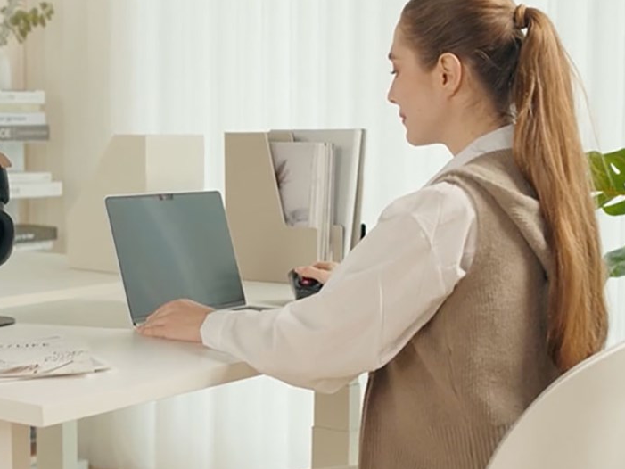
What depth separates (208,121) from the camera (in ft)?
13.0

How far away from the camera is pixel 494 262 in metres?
1.66

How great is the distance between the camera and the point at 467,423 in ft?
5.49

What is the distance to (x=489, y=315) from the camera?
1662 mm

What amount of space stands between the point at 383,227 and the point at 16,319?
0.93m

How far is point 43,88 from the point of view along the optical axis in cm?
434

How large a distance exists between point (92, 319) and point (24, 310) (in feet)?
0.76

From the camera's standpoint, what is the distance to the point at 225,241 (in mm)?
2327

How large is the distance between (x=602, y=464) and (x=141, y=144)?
1.51m

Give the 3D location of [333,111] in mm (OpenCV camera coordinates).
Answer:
(62, -355, 3690)

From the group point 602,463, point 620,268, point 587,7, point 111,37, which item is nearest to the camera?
point 602,463

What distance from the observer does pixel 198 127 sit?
156 inches

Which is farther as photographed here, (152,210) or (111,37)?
(111,37)

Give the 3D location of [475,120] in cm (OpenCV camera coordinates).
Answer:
(23, -16, 182)

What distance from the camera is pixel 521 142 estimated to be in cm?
174

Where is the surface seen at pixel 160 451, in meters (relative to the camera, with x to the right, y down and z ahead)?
(-0.49, 0.70, 4.08)

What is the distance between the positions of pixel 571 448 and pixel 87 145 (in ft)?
9.74

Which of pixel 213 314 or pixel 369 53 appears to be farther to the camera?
pixel 369 53

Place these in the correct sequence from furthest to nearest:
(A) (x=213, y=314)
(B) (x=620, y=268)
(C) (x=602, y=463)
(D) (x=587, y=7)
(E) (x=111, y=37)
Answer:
(E) (x=111, y=37) → (D) (x=587, y=7) → (B) (x=620, y=268) → (A) (x=213, y=314) → (C) (x=602, y=463)

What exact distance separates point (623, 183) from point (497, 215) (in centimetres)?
85

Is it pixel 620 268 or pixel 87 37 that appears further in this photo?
pixel 87 37

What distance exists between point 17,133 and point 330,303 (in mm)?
2609

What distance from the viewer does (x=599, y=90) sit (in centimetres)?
325
